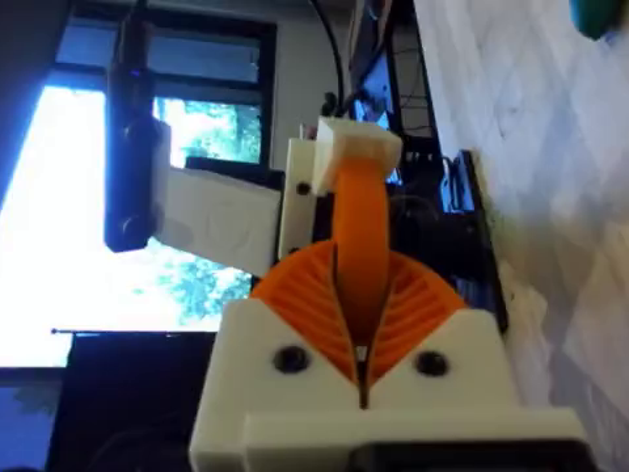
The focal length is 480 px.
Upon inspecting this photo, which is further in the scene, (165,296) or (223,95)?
(223,95)

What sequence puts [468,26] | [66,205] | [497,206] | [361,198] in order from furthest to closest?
[66,205] > [468,26] > [497,206] > [361,198]

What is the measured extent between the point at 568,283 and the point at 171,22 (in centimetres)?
331.6

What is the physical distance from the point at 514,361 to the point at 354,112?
807 mm

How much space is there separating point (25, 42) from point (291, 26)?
1.567m

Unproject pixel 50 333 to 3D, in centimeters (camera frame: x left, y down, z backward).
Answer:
(125.0, 46.5, -239.7)

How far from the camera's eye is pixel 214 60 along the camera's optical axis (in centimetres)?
312.9

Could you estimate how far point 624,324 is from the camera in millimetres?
259

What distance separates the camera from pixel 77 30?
307.2cm

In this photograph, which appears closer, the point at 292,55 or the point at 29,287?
the point at 29,287

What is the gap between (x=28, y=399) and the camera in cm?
222.7

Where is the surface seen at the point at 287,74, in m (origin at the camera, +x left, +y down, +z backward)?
(0.167, -1.029, -3.051)

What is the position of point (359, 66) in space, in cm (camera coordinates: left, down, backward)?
(-15.9, -59.3, -165.5)

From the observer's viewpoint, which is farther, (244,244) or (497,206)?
(497,206)

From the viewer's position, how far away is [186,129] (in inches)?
117.58

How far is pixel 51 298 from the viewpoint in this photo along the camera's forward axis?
96.82 inches

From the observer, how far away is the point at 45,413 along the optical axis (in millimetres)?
2215

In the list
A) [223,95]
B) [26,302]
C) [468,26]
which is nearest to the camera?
[468,26]

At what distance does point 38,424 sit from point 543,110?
247.0cm

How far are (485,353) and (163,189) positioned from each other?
0.267 m

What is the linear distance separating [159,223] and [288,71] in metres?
2.911

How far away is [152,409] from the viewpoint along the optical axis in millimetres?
1940

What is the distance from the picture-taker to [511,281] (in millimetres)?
393
